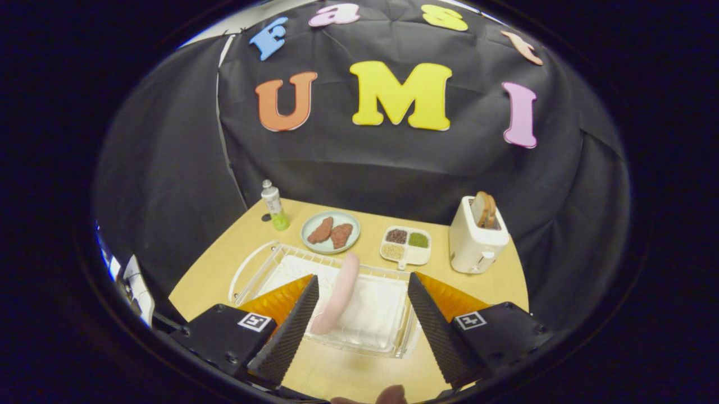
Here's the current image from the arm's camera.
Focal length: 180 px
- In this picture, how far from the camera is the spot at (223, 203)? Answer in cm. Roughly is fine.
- 78 centimeters.
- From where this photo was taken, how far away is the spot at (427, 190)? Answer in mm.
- 676 millimeters.
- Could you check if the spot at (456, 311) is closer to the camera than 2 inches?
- No.
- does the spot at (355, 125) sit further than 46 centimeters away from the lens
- Yes.
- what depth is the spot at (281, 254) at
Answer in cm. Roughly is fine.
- 51 centimeters.
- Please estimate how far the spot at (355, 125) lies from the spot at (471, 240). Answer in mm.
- 550 millimeters.
